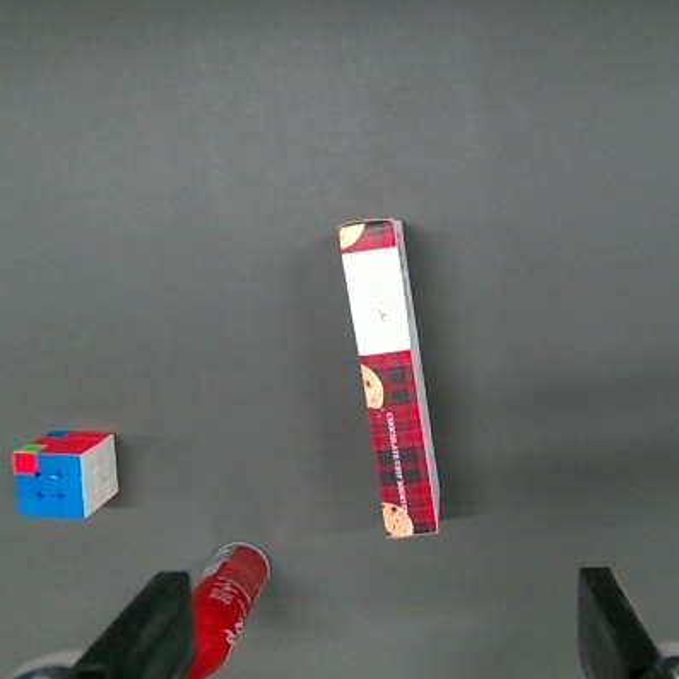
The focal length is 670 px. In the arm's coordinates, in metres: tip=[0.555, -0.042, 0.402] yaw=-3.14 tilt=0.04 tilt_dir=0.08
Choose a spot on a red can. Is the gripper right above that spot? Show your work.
Red can: at (226, 608)
Going straight down, the gripper lands at: (428, 343)
Error right in the picture ≈ -0.148 m
Error up in the picture ≈ -0.186 m
Picture right, in the arm's axes = (cos(yaw), sin(yaw)) = (cos(-3.14), sin(-3.14)) = (-1.000, -0.002)
Picture up, in the arm's axes = (-sin(yaw), cos(yaw)) = (0.002, -1.000)
Move = error right × picture right + error up × picture up = -0.148 × (-1.000, -0.002) + (-0.186) × (0.002, -1.000) = (0.148, 0.186) m
Goal = tip + move = (0.555, -0.042) + (0.148, 0.186) = (0.703, 0.144) m
Distance to move = √(0.148² + 0.186²) = 0.238 m
Lined up (within 0.02 m)? 0.238 ≥ 0.02, so no
